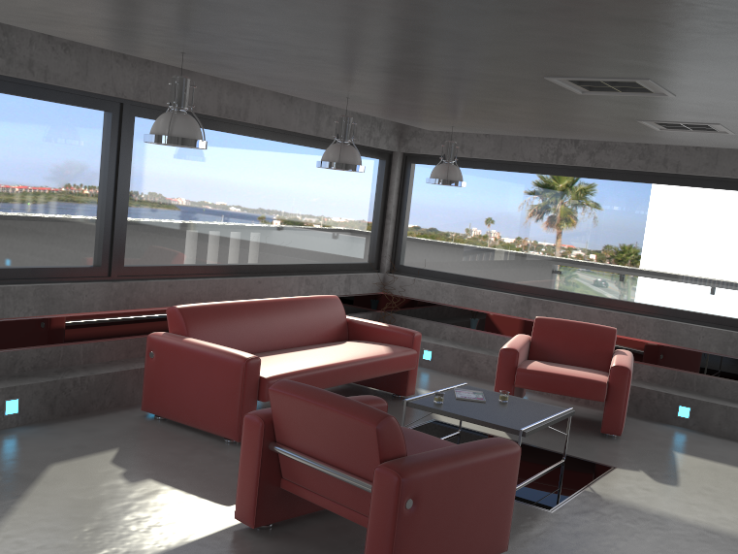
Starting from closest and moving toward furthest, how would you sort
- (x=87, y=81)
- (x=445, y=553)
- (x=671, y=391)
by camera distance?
(x=445, y=553)
(x=87, y=81)
(x=671, y=391)

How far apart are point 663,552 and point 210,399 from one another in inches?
127

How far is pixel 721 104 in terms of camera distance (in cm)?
499

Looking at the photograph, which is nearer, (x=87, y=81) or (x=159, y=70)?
(x=87, y=81)

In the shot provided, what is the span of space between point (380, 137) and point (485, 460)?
20.7 feet

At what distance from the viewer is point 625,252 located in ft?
30.4

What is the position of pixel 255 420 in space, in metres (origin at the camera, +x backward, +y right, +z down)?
(-4.64, -0.62, 0.78)

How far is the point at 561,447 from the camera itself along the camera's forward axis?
23.5ft

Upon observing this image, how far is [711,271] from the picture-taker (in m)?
8.80

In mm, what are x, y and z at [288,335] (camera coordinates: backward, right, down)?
(-7714, -725, 524)

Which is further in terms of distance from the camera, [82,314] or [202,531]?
[82,314]

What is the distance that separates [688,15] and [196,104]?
17.4 feet

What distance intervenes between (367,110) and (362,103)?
21.0 inches

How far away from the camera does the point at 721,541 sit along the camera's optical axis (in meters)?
5.39

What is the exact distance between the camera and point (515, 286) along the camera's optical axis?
9889 millimetres

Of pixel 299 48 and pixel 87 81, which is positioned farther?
pixel 87 81

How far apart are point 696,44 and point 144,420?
481cm

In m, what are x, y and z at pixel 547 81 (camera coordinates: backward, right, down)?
(-4.86, 1.00, -1.09)

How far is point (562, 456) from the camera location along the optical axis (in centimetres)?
692

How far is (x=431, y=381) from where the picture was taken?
30.2 feet

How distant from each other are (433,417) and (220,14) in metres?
4.68

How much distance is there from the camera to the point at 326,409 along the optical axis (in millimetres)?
4275

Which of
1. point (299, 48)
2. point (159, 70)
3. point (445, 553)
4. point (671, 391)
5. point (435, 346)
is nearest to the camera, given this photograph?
point (445, 553)
